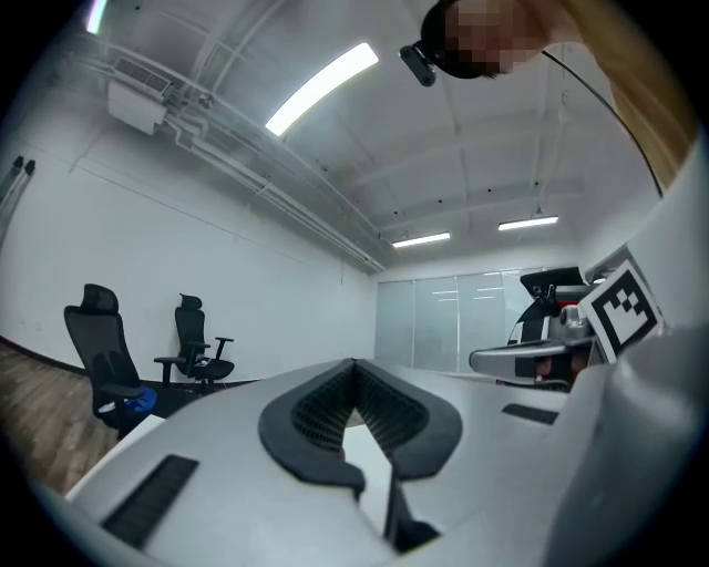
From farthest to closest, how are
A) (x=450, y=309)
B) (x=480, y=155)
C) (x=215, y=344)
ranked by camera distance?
(x=450, y=309) > (x=480, y=155) > (x=215, y=344)

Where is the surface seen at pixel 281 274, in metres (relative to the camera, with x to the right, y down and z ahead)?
(-1.170, -0.112, 2.622)

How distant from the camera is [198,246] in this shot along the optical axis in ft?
5.26

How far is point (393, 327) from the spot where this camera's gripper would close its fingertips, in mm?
4519

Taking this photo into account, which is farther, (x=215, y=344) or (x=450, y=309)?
(x=450, y=309)

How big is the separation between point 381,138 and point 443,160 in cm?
115.2

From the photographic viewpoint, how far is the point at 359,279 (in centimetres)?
447.7

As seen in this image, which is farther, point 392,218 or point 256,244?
point 392,218

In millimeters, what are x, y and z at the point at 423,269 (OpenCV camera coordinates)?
(1893, -302, 4287)

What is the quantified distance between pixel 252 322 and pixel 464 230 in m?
5.12

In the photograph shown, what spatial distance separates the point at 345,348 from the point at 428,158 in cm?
411.0

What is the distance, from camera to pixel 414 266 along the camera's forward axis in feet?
14.64

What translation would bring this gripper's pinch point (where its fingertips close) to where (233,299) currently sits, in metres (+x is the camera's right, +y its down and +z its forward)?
(-1.610, 0.197, 1.840)

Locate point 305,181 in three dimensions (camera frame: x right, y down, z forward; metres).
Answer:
(-0.767, -1.600, 2.391)

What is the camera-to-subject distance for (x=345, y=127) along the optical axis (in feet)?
6.47

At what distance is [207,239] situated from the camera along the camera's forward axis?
169.5cm

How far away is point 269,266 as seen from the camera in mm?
2450

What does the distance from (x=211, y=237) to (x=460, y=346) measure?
494.9 centimetres

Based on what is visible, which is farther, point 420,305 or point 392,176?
point 420,305

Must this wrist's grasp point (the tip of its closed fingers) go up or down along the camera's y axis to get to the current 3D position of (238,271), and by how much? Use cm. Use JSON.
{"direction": "up", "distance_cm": 17.7}

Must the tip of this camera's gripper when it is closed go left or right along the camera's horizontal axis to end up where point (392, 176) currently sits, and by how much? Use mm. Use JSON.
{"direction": "right", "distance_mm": 747}

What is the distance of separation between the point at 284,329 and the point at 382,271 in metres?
3.35

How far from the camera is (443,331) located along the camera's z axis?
357.5 centimetres

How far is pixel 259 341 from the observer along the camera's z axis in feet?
7.20

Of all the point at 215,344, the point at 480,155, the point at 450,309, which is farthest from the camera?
the point at 450,309

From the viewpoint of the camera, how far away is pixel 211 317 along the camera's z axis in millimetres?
1687

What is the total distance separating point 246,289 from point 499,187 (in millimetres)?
4984
